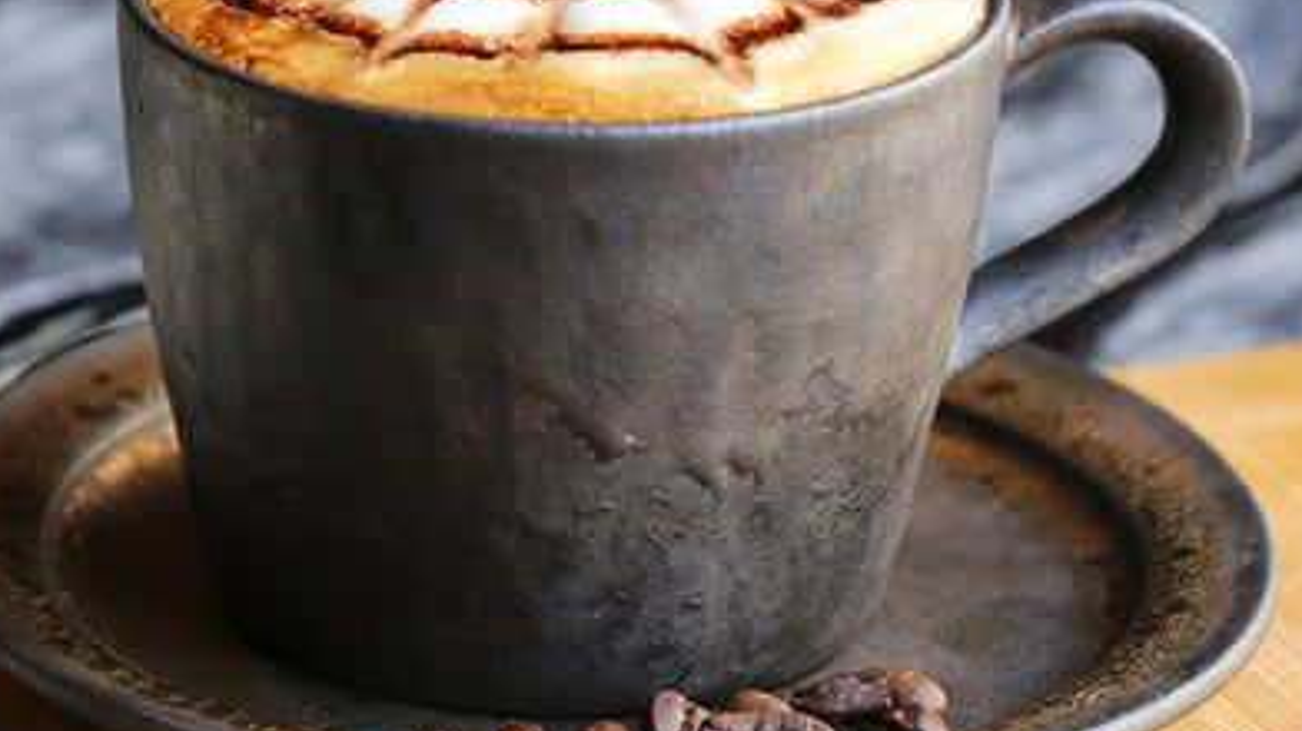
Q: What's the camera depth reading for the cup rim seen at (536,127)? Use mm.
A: 418
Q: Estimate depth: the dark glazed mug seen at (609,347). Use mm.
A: 430
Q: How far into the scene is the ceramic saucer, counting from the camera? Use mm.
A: 478
